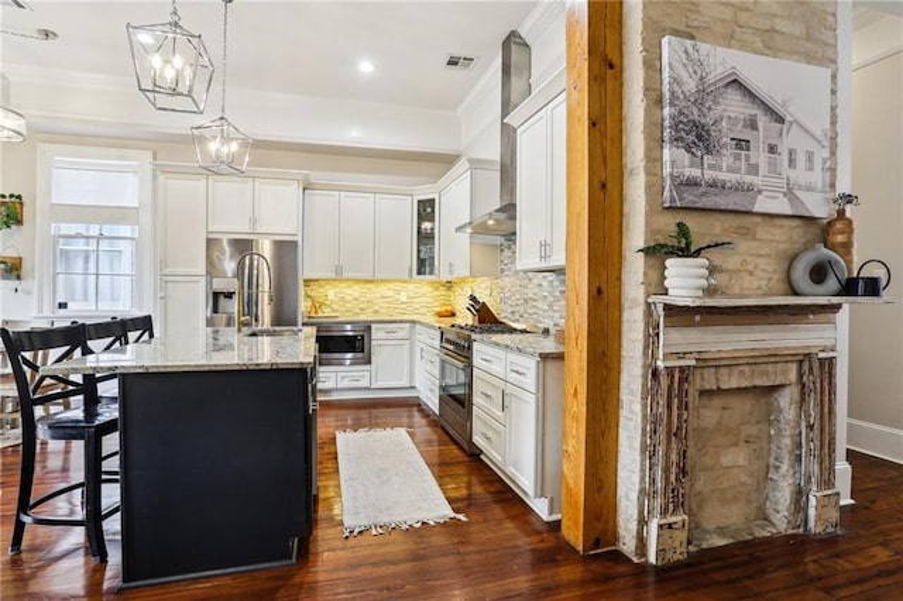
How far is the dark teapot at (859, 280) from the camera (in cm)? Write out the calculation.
Edges: (833, 275), (891, 271)
Physical size ~ 29.2 cm
Size in the image = sqrt((891 - 833)**2 + (275 - 271)**2) = 58 px
Focal length ~ 470 px
Depth = focal length * physical size / size in the image = 470 * 29.2 / 58 = 236.6 cm
